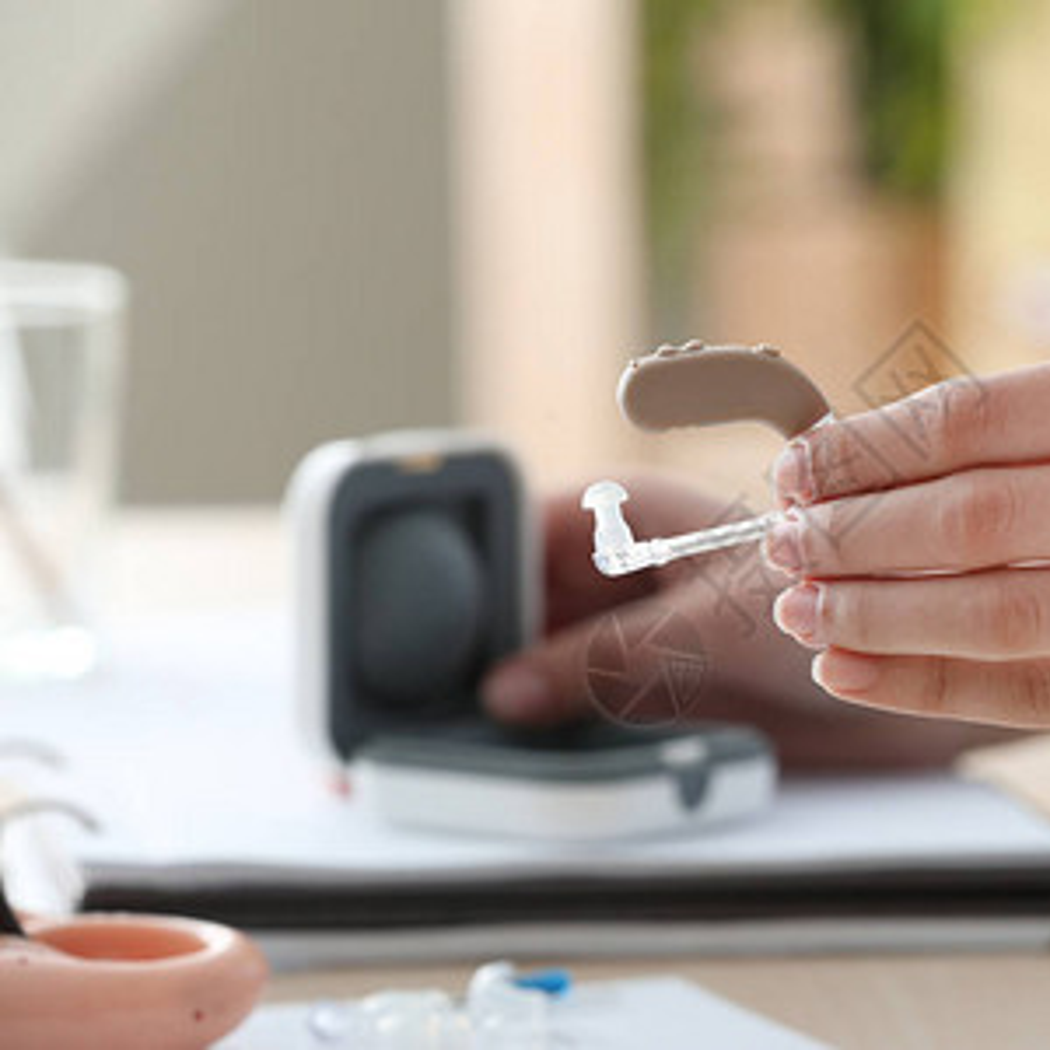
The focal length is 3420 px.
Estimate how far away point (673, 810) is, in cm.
81.3
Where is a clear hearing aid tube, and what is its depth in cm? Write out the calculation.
Location: (659, 547)
Edges: (596, 533), (782, 519)
Apparent span = sqrt((782 - 596)^2 + (533 - 519)^2) = 187 px
True span ≈ 3.4 cm
Depth = focal length * true span / apparent span = 3420 * 3.4 / 187 = 62.2 cm
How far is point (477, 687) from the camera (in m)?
0.885
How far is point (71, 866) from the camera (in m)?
0.775
